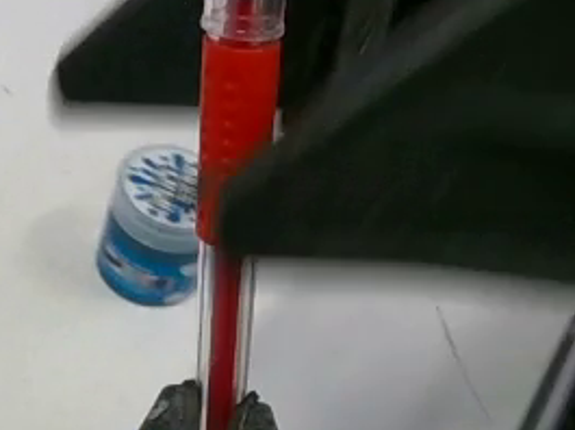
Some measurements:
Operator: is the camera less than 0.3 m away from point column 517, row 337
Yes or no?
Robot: No.
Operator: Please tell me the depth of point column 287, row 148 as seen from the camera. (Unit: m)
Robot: 0.112 m.
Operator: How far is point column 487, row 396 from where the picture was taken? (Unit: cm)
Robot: 54.1 cm.
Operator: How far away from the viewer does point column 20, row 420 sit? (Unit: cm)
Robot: 42.0 cm.
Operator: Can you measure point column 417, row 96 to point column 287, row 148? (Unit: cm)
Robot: 1.8 cm.
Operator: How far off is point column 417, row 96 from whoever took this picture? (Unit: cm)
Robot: 11.2 cm.
